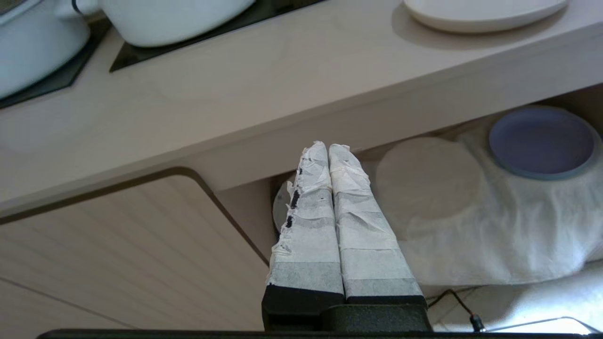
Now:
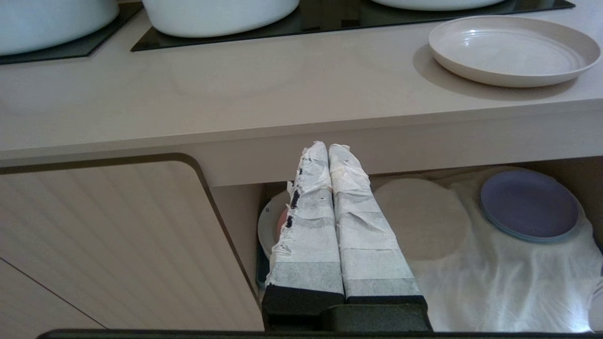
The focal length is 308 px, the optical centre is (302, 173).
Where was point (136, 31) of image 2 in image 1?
[111, 50]
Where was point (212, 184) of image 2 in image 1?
[216, 188]
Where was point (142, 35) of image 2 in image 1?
[117, 52]
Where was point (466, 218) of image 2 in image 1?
[477, 169]
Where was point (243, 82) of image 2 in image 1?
[224, 81]
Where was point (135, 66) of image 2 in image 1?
[118, 86]
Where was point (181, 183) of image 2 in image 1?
[185, 195]
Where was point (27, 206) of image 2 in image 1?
[49, 243]
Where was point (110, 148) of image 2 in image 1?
[109, 175]
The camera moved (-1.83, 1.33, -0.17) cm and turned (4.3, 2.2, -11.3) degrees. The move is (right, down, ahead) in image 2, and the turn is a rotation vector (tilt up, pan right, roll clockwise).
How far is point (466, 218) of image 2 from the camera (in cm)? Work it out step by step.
Same point in image 1: (477, 169)
Lens distortion: small
Without the rotation = (477, 169) rotated by (-4.3, -2.2, 11.3) degrees = (458, 225)
Parallax in x = 458 - 466 = -8 px, too small to triangulate
Estimated depth ≈ 73.6 cm
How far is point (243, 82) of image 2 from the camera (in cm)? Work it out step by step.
Same point in image 1: (224, 81)
Lens distortion: small
Without the rotation = (224, 81) rotated by (-4.3, -2.2, 11.3) degrees = (230, 90)
Parallax in x = 230 - 243 = -13 px
Pixels from centre = 230 - 302 = -72 px
Depth = (focal length * move right - pixels from centre * move ahead) / parallax = (308 * (-1.83) - (-72) * (-0.17)) / (-13) = (-563.64 - 12.24) / (-13) = -575.88 / (-13) = 44.3 cm
